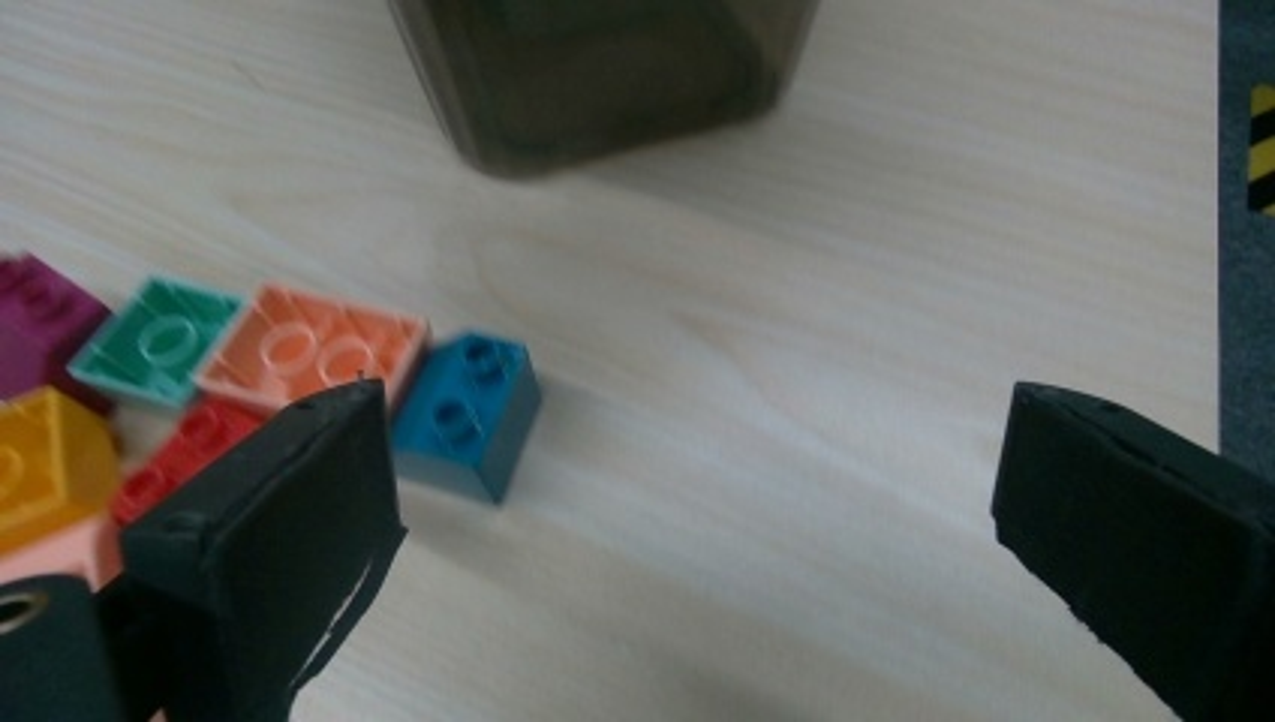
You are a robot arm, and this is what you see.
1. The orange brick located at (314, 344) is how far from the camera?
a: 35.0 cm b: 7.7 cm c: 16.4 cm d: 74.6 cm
c
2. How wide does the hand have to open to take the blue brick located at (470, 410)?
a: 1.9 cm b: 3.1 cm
b
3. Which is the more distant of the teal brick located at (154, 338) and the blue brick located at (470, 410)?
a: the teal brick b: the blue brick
a
